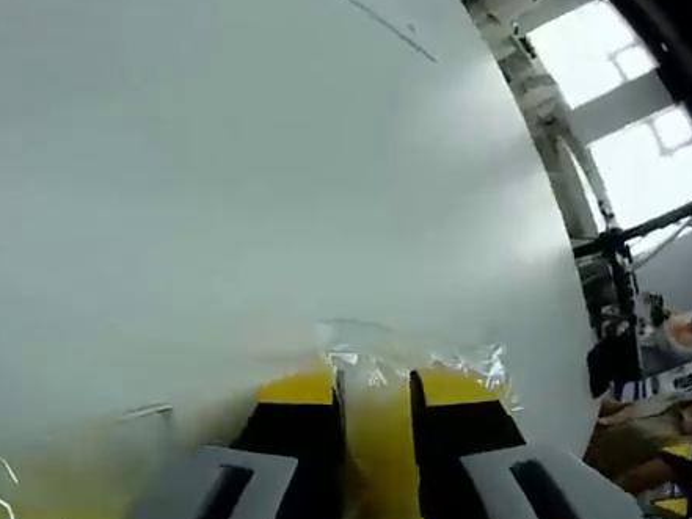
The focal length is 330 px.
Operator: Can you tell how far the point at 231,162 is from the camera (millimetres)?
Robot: 127 millimetres
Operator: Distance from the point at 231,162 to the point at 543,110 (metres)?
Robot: 5.201 metres
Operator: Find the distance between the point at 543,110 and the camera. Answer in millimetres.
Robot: 3877 millimetres
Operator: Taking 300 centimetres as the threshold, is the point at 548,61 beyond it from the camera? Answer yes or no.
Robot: yes
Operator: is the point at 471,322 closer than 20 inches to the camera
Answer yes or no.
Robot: yes
